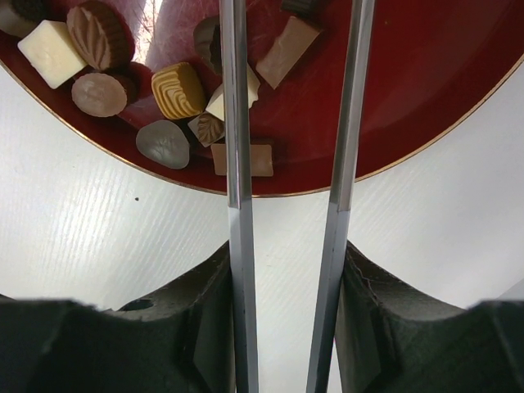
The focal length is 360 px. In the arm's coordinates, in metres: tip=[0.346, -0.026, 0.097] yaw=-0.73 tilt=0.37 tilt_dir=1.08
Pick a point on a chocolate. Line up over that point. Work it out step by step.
Chocolate: pixel (94, 24)
Spot straight below the gripper: (300, 158)
Offset right in the image ≈ -0.108 m
Offset up in the image ≈ 0.076 m
Image right, in the arm's axes = (cos(yaw), sin(yaw)) = (cos(-0.73), sin(-0.73)) = (0.745, -0.667)
Image up, in the arm's axes = (-sin(yaw), cos(yaw)) = (0.667, 0.745)
Move = offset right × image right + offset up × image up = -0.108 × (0.745, -0.667) + 0.076 × (0.667, 0.745) = (-0.030, 0.129) m
New position = tip + move = (0.346, -0.026) + (-0.030, 0.129) = (0.316, 0.103) m
Distance to move = √((-0.030)² + 0.129²) = 0.132 m
Already lined up (within 0.02 m)? 0.132 ≥ 0.02, so no
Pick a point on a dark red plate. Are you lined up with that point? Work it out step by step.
Dark red plate: pixel (450, 45)
Spot straight below the gripper: (300, 158)
Offset right in the image ≈ 0.076 m
Offset up in the image ≈ 0.067 m
Image right, in the arm's axes = (cos(yaw), sin(yaw)) = (cos(-0.73), sin(-0.73)) = (0.745, -0.667)
Image up, in the arm's axes = (-sin(yaw), cos(yaw)) = (0.667, 0.745)
Move = offset right × image right + offset up × image up = 0.076 × (0.745, -0.667) + 0.067 × (0.667, 0.745) = (0.101, -0.001) m
New position = tip + move = (0.346, -0.026) + (0.101, -0.001) = (0.447, -0.027) m
Distance to move = √(0.101² + (-0.001)²) = 0.101 m
Lined up (within 0.02 m)? 0.101 ≥ 0.02, so no
